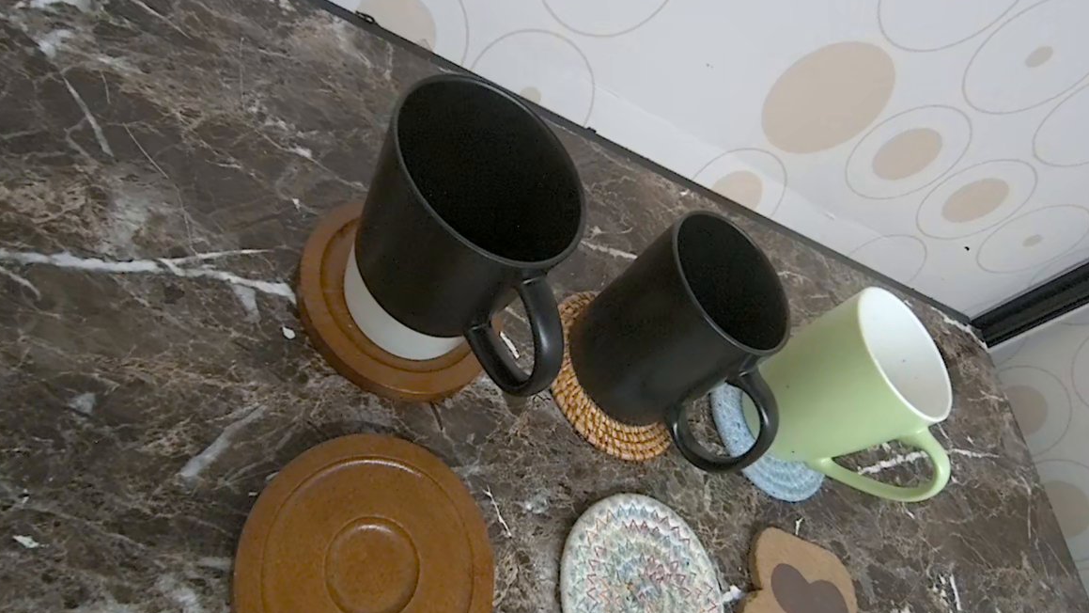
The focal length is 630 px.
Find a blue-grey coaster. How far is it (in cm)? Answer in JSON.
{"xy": [785, 480], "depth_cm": 43.2}
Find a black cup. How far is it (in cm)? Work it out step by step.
Position in the image: (684, 324)
Endpoints: (624, 270), (776, 430)
Size in the image = √((776 - 624)² + (430 - 270)²) = 221 px
Real size ≈ 11.0 cm
Distance = focal length × real size / size in the image = 630 × 11.0 / 221 = 31.4 cm
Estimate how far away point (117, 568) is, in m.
0.228
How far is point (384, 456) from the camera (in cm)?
28.5
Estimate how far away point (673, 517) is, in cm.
36.3
